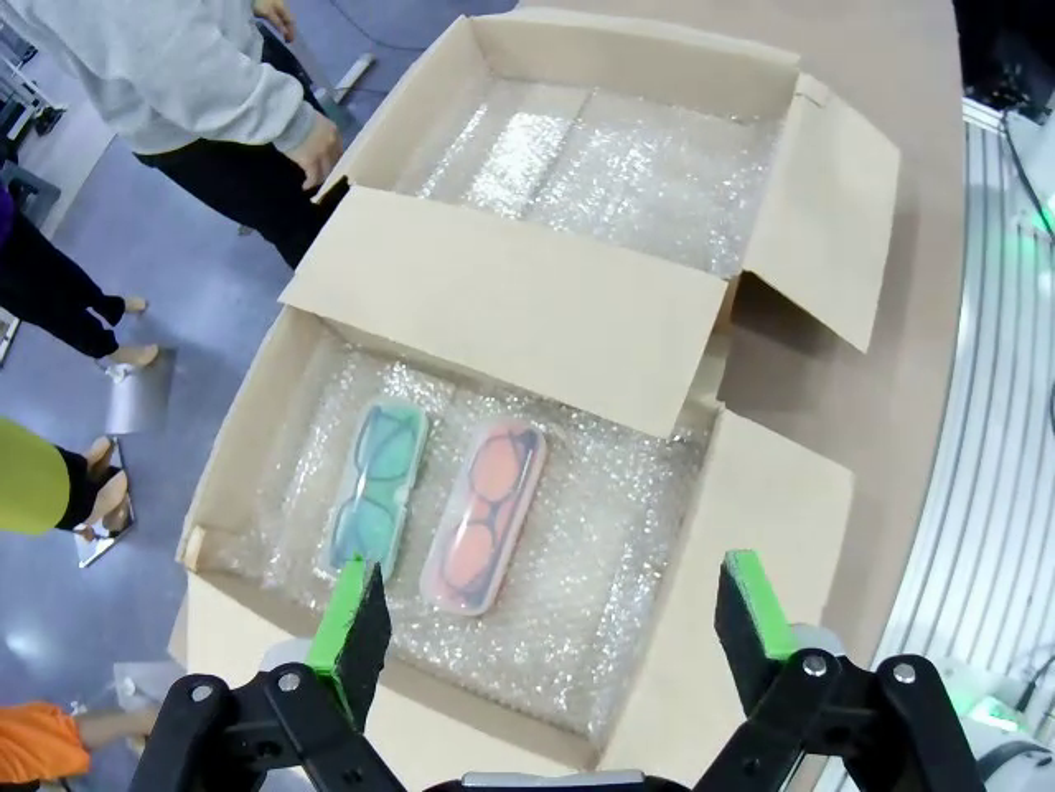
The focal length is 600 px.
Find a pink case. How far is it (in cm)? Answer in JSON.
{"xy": [485, 512], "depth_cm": 49.1}
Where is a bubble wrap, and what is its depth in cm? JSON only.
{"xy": [551, 652], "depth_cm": 44.4}
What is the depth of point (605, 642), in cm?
43.9
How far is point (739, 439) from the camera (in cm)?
37.1
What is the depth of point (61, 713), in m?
1.035
